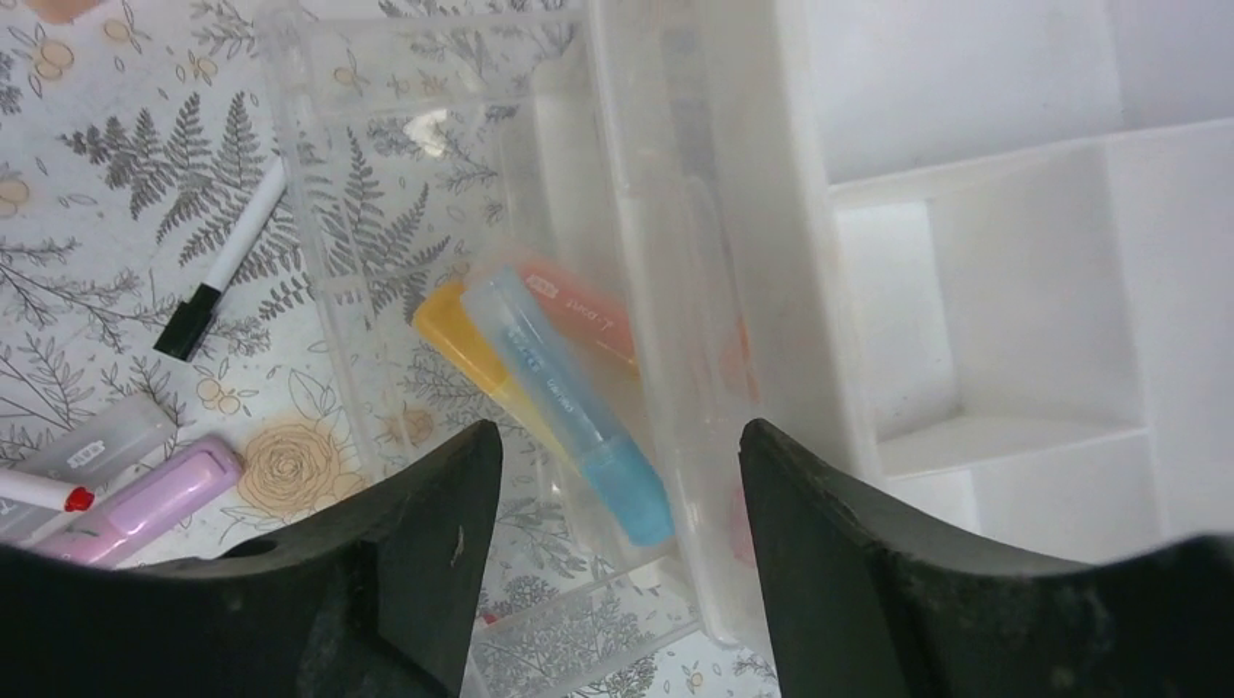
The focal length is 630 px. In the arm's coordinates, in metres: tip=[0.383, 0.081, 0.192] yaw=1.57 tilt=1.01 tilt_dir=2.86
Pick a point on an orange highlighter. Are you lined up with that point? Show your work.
Orange highlighter: at (443, 326)
Where the gripper would land if lowered straight down: (523, 423)
Offset right in the picture: about -0.029 m
Offset up in the picture: about 0.035 m
Picture right, in the arm's axes = (cos(yaw), sin(yaw)) = (cos(1.57), sin(1.57)) = (0.001, 1.000)
Picture up, in the arm's axes = (-sin(yaw), cos(yaw)) = (-1.000, 0.001)
Move = offset right * picture right + offset up * picture up = -0.029 * (0.001, 1.000) + 0.035 * (-1.000, 0.001) = (-0.035, -0.029) m
Target = tip + move = (0.383, 0.081) + (-0.035, -0.029) = (0.348, 0.052) m
Length of the move = sqrt((-0.035)^2 + (-0.029)^2) = 0.045 m
Lined up (within 0.02 m)? 0.045 >= 0.02, so no
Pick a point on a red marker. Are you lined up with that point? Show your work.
Red marker: at (44, 493)
Where the gripper would land if lowered straight down: (523, 423)
Offset right in the picture: about -0.164 m
Offset up in the picture: about -0.025 m
Picture right, in the arm's axes = (cos(yaw), sin(yaw)) = (cos(1.57), sin(1.57)) = (0.001, 1.000)
Picture up, in the arm's axes = (-sin(yaw), cos(yaw)) = (-1.000, 0.001)
Move = offset right * picture right + offset up * picture up = -0.164 * (0.001, 1.000) + (-0.025) * (-1.000, 0.001) = (0.025, -0.164) m
Target = tip + move = (0.383, 0.081) + (0.025, -0.164) = (0.408, -0.083) m
Length of the move = sqrt(0.025^2 + (-0.164)^2) = 0.166 m
Lined up (within 0.02 m)? 0.166 >= 0.02, so no
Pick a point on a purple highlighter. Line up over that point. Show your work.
Purple highlighter: at (178, 487)
Where the gripper would land if lowered straight down: (523, 423)
Offset right in the picture: about -0.124 m
Offset up in the picture: about -0.026 m
Picture right, in the arm's axes = (cos(yaw), sin(yaw)) = (cos(1.57), sin(1.57)) = (0.001, 1.000)
Picture up, in the arm's axes = (-sin(yaw), cos(yaw)) = (-1.000, 0.001)
Move = offset right * picture right + offset up * picture up = -0.124 * (0.001, 1.000) + (-0.026) * (-1.000, 0.001) = (0.026, -0.124) m
Target = tip + move = (0.383, 0.081) + (0.026, -0.124) = (0.409, -0.043) m
Length of the move = sqrt(0.026^2 + (-0.124)^2) = 0.127 m
Lined up before the move (within 0.02 m)? 0.127 >= 0.02, so no
